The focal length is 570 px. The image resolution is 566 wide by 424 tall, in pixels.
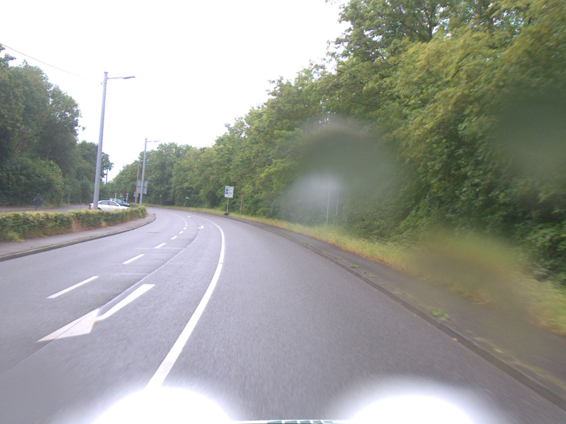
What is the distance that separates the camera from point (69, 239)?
902 inches

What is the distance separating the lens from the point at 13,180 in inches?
2785

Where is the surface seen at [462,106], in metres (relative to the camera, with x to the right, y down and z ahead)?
(4.45, -2.49, 14.15)

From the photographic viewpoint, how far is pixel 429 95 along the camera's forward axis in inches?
638

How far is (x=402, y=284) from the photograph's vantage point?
446 inches

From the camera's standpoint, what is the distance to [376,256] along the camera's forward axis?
680 inches

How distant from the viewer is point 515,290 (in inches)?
337

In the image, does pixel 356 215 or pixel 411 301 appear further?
pixel 356 215

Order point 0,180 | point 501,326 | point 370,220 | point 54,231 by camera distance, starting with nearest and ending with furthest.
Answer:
1. point 501,326
2. point 54,231
3. point 370,220
4. point 0,180

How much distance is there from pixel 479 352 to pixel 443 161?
8.94 meters

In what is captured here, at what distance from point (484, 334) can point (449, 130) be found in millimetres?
8649

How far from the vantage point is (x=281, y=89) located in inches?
2141

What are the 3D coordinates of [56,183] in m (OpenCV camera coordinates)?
(-29.70, -3.51, 74.88)

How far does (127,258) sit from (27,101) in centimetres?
5293

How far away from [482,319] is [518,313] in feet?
2.74

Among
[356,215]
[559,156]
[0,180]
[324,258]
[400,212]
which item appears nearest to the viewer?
[559,156]

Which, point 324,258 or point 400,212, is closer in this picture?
point 324,258

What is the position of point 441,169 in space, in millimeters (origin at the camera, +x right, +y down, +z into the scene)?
(4846, -1235, 17495)

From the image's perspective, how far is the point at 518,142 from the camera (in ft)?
38.4

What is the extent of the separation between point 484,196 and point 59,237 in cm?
1722

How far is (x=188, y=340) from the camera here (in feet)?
22.1

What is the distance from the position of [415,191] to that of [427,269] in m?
7.32
